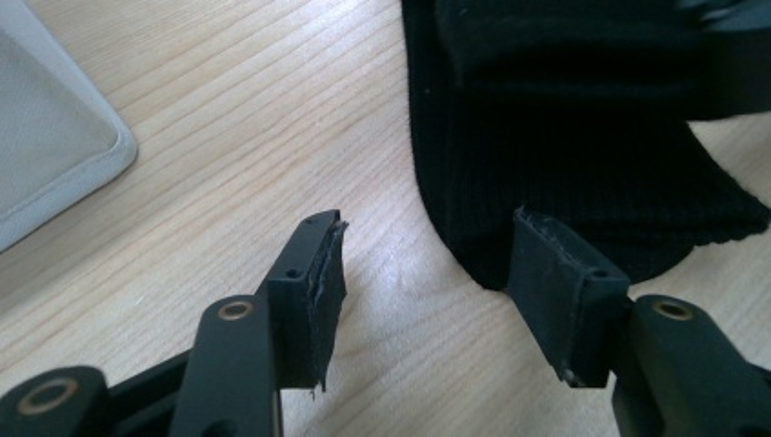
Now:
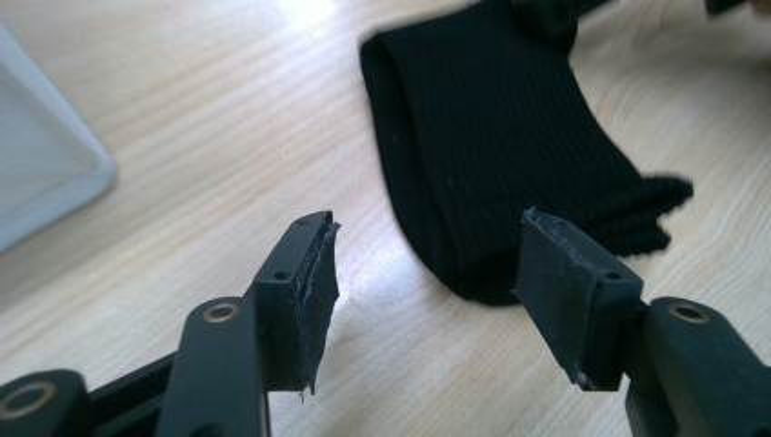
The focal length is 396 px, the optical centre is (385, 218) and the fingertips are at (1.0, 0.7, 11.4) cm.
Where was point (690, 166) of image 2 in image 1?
out of view
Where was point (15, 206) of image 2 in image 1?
[32, 187]
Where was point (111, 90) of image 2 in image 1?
[129, 58]
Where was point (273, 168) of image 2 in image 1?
[306, 137]
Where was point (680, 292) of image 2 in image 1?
out of view
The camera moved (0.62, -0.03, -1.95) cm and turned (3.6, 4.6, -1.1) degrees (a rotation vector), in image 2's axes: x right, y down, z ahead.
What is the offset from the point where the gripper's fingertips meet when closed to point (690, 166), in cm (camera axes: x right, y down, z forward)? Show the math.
In image 1: out of view, so can't triangulate
Depth by eye ≈ 17.0 cm
Right of the camera = (x − centre x) × depth / focal length = (690 − 385) × 17.0 / 396 = 13.1 cm
Down from the camera = (y − centre y) × depth / focal length = (166 − 218) × 17.0 / 396 = -2.2 cm
Offset = (right, down, depth) − fingertips = (13.1, -2.2, 17.0) − (1.0, 0.7, 11.4) = (12.1, -2.9, 5.6) cm
Between the fingers? no
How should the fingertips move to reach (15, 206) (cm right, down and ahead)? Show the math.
In image 1: (32, 187)
Lens distortion: small
With the camera's turn undone = (32, 187) rotated by (-3.6, -4.6, 1.1) degrees = (-28, 203)
Shift in x = -28 − 15 = -43 px
Pixels from centre = -28 − 385 = -413 px
Depth = (focal length × move right − pixels from centre × move ahead) / shift = (396 × 0.62 − (-413) × (-1.95)) / (-43) = (245.52 − 805.35) / (-43) = -559.83 / (-43) = 13.0 cm
Right of the camera ≈ -12.3 cm
Down from the camera ≈ -0.4 cm
Offset = (right, down, depth) − fingertips = (-12.3, -0.4, 13.0) − (1.0, 0.7, 11.4) = (-13.3, -1.1, 1.6) cm
Between the fingers? no
